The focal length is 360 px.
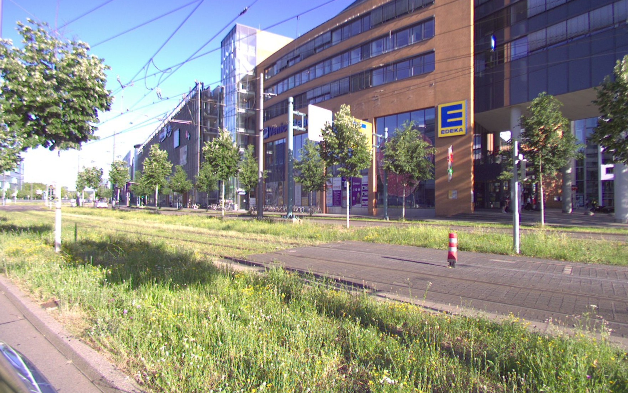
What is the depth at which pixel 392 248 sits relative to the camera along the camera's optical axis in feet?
41.4

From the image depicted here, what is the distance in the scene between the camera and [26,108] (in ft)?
27.0

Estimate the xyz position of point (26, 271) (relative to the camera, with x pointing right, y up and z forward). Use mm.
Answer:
(-5435, -1372, 6665)

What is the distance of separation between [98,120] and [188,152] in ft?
233

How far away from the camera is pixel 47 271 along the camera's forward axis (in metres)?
6.64

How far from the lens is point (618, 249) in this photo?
1048 centimetres

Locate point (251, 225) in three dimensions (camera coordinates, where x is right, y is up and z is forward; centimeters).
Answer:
(-360, -162, 2066)

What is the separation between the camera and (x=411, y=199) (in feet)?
117

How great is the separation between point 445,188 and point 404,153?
28.1 ft

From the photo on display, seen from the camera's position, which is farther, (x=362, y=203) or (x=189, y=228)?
(x=362, y=203)

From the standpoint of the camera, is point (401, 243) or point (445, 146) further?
point (445, 146)

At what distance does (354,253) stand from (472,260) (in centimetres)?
335

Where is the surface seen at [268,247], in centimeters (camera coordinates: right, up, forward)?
(-161, -176, 1268)

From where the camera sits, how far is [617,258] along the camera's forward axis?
9.79 metres

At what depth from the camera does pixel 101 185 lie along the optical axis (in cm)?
4852

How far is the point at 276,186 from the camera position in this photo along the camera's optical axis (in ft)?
175

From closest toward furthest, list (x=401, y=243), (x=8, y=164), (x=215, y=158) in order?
(x=401, y=243)
(x=8, y=164)
(x=215, y=158)

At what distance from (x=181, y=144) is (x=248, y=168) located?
44262 millimetres

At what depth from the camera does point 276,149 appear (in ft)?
190

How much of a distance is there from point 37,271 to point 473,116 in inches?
1466

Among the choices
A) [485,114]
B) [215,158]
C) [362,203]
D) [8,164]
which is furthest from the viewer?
[362,203]

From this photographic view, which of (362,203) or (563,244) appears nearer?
(563,244)

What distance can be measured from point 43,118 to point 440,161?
1228 inches
